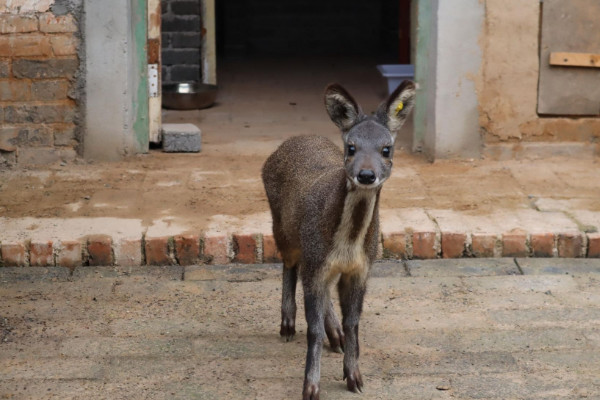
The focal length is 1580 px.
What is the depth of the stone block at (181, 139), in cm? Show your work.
Opposite edges: (162, 137), (201, 137)
True span ≈ 33.4 cm
Span in the image = 201 - 162 = 39 px
Distance from the camera = focal length · true span / span in the image = 1580 · 33.4 / 39 = 1353.1 cm
